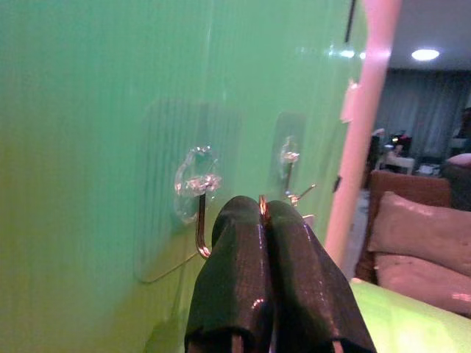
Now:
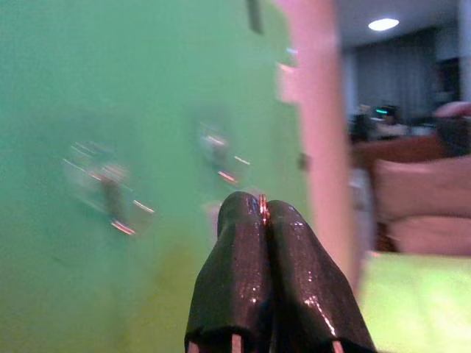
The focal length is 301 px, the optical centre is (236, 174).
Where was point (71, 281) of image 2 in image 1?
[141, 300]
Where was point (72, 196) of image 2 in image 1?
[167, 204]
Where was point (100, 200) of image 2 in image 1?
[188, 210]
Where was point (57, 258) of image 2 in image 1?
[137, 274]
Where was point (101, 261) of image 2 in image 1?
[171, 279]
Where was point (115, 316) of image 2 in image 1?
[165, 339]
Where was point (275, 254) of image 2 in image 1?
on the gripper
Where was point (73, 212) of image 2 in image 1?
[163, 222]
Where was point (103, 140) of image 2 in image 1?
[209, 141]
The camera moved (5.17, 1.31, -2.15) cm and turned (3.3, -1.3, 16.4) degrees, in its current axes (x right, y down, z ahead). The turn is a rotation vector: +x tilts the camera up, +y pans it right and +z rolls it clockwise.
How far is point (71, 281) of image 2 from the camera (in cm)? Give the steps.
In image 1: (141, 300)
Lens distortion: small
Without the rotation = (141, 300) rotated by (-3.3, 1.3, -16.4) degrees = (188, 341)
Shift in x = 188 - 71 = 117 px
Pixels from centre = 188 - 236 = -48 px
Depth = (focal length × move right - pixels from centre × move ahead) / shift = (301 × 5.17 - (-48) × (-2.15)) / 117 = (1556.17 - 103.2) / 117 = 1452.97 / 117 = 12.4 cm
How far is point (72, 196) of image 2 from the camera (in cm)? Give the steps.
In image 1: (167, 204)
Lens distortion: small
Without the rotation = (167, 204) rotated by (-3.3, 1.3, -16.4) degrees = (187, 239)
Shift in x = 187 - 72 = 115 px
Pixels from centre = 187 - 236 = -49 px
Depth = (focal length × move right - pixels from centre × move ahead) / shift = (301 × 5.17 - (-49) × (-2.15)) / 115 = (1556.17 - 105.35) / 115 = 1450.82 / 115 = 12.6 cm
